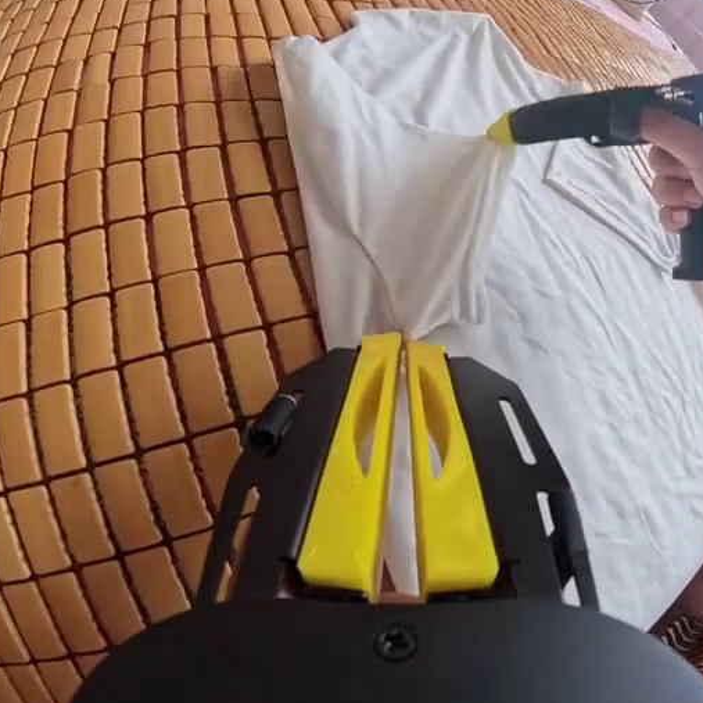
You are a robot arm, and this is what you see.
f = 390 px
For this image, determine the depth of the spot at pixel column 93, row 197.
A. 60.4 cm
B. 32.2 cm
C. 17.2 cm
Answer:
C
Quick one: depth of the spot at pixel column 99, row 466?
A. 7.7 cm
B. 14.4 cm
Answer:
B
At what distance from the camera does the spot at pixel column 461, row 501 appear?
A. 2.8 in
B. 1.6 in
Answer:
A
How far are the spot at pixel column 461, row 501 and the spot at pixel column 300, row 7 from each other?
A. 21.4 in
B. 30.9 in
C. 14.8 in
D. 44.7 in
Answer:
C
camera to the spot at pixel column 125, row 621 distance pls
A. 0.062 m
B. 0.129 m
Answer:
B
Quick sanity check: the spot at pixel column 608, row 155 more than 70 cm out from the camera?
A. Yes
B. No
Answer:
B
